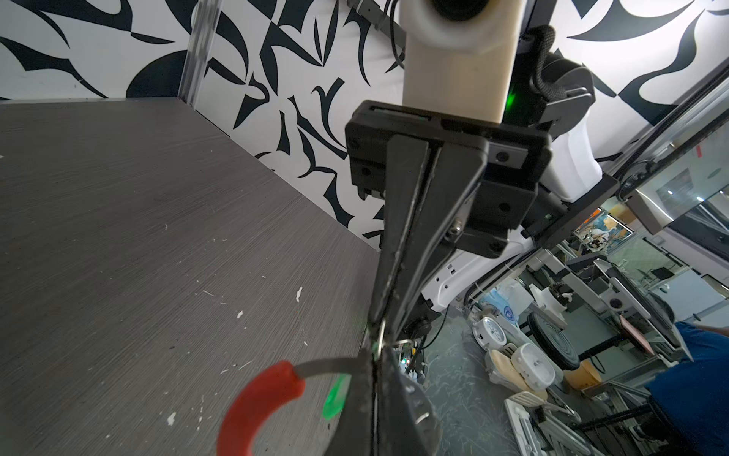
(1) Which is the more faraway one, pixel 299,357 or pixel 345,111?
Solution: Pixel 345,111
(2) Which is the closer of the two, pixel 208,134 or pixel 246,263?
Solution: Pixel 246,263
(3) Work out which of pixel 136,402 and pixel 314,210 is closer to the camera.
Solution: Pixel 136,402
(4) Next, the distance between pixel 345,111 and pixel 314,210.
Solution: Roughly 26.4 cm
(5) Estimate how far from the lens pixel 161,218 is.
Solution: Roughly 43.2 cm
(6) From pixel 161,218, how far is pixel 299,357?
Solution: Roughly 32.0 cm
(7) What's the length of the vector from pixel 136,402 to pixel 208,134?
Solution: Roughly 58.4 cm
